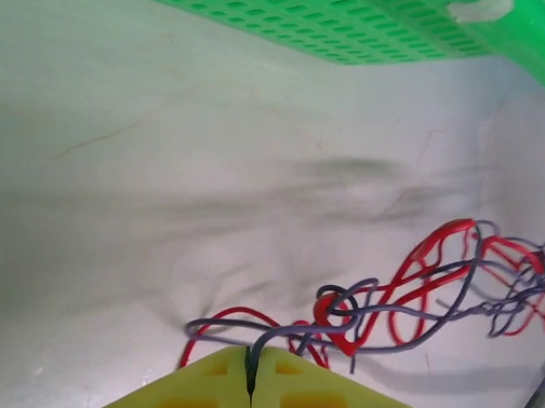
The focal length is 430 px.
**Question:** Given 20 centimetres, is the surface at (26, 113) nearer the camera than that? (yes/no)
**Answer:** Yes

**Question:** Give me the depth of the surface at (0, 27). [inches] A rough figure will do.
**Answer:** Its depth is about 4 inches.

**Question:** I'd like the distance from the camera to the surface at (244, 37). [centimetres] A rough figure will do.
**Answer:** Estimated at 16 centimetres.

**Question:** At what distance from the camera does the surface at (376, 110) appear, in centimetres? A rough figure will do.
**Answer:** Roughly 23 centimetres from the viewpoint.

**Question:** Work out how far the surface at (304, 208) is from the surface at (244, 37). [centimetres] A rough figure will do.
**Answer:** approx 7 centimetres

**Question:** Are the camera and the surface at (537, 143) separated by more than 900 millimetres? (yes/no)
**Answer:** No

